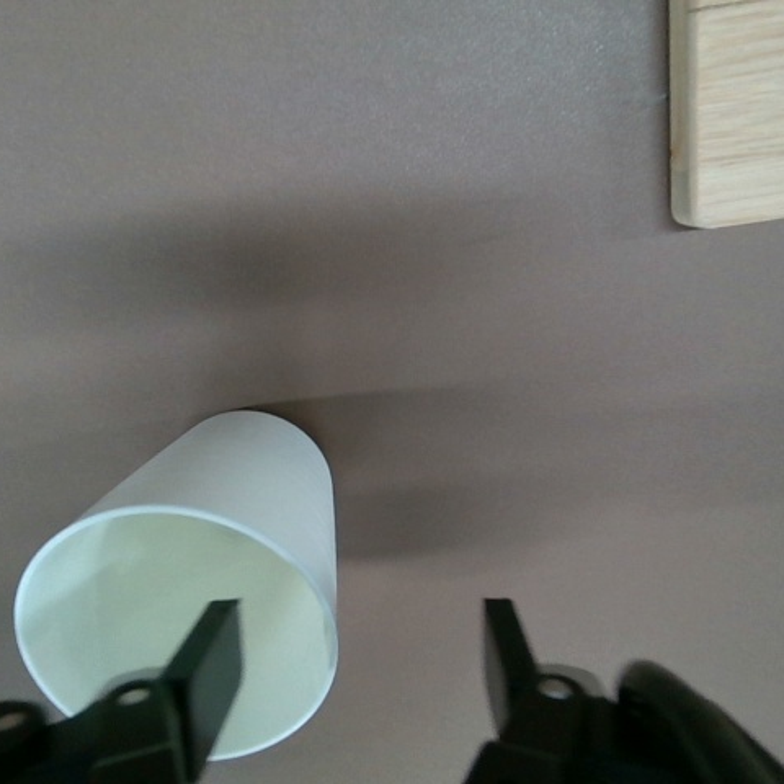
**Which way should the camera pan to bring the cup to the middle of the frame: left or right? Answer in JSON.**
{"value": "left"}

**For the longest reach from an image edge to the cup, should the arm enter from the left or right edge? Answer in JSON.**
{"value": "right"}

